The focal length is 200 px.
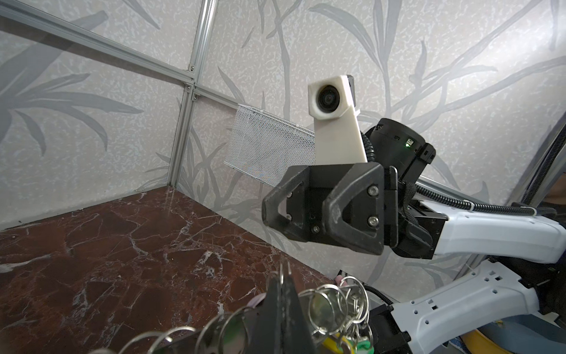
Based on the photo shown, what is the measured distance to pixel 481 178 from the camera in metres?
0.532

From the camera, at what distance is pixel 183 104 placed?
73.5 centimetres

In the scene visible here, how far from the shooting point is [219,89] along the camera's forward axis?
2.353 ft

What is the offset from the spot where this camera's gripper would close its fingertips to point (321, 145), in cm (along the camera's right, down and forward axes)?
(3.9, -7.8, 9.6)

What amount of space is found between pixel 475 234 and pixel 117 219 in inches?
29.08

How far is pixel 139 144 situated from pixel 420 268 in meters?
0.966

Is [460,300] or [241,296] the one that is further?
[241,296]

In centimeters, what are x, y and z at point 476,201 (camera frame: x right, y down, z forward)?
(52.9, 6.3, 54.0)

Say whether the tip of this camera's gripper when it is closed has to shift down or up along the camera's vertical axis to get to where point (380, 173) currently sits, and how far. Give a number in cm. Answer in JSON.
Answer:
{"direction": "up", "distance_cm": 5.3}

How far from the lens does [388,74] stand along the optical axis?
559 millimetres

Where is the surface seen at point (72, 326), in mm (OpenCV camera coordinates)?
(-324, 218, 307)

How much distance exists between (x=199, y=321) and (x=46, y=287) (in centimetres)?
26.2

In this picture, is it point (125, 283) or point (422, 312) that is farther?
point (125, 283)

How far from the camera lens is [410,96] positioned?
1.810ft

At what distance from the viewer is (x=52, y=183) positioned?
0.477 metres

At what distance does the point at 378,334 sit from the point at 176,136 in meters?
0.815

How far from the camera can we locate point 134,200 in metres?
0.619

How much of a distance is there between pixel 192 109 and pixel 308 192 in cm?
71.6

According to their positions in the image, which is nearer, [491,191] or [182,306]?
[182,306]

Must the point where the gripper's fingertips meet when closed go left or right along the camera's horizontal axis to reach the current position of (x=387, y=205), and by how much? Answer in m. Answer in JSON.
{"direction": "right", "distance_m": 0.092}

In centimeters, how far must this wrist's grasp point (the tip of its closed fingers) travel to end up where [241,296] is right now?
43.2

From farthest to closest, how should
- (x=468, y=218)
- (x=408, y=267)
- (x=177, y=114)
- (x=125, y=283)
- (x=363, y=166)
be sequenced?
(x=177, y=114) > (x=408, y=267) > (x=125, y=283) > (x=468, y=218) > (x=363, y=166)

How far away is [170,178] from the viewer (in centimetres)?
80.3

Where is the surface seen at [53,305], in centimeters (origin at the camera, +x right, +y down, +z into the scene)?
(-37.1, 19.5, 32.2)

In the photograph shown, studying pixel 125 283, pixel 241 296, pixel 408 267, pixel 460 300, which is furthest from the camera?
pixel 408 267

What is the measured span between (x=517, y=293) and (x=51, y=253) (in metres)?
0.804

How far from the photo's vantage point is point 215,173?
30.57 inches
